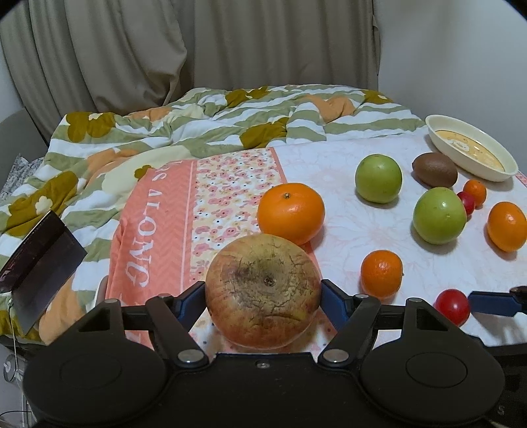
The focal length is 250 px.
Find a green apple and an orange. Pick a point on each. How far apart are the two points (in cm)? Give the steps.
Green apple: pixel (440, 214), depth ≈ 17.6 cm
Orange: pixel (291, 211), depth ≈ 19.3 cm
Gap across the image ≈ 13.3 cm
Depth gap = 19.3 - 17.6 = 1.7 cm
Straight-line distance = √(gap across the image² + depth gap²) = √(13.3² + 1.7²) = 13.4 cm
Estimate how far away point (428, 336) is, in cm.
6.2
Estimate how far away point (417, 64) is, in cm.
81.5
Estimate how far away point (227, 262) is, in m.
0.13
